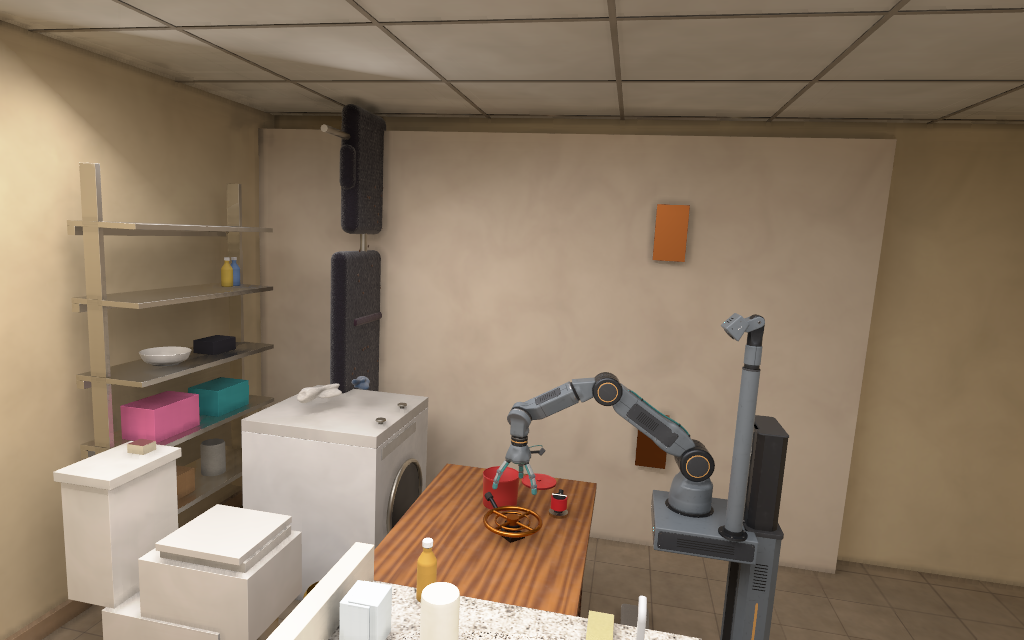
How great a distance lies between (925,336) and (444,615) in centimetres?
325.6

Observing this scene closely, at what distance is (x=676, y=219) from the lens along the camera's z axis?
10.894 ft

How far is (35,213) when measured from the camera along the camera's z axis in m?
2.46

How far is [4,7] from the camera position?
2124mm

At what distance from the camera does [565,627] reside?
5.218 feet

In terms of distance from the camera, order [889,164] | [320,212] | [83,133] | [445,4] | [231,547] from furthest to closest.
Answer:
1. [320,212]
2. [889,164]
3. [83,133]
4. [231,547]
5. [445,4]

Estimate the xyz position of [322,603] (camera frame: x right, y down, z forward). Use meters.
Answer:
(-0.475, 0.710, 1.460)

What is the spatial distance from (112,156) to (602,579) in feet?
10.97

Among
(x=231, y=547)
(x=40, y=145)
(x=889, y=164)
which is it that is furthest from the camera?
(x=889, y=164)

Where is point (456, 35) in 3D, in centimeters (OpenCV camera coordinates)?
(-20.7, -106.2, 217.5)

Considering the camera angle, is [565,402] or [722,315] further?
[722,315]

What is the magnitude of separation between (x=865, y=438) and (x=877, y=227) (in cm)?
126.3

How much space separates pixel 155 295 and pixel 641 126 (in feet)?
9.11

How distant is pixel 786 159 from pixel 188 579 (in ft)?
11.36

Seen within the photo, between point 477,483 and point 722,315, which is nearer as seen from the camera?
point 477,483

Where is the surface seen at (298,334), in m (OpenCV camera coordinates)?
(-1.456, 0.099, 3.975)

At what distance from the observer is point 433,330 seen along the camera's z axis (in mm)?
3773

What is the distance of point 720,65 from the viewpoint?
7.790ft

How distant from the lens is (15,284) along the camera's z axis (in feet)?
7.87

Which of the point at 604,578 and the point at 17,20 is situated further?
the point at 604,578

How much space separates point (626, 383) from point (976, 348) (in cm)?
196.9

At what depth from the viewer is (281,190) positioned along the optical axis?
12.662ft

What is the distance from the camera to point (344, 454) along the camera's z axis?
280.1cm
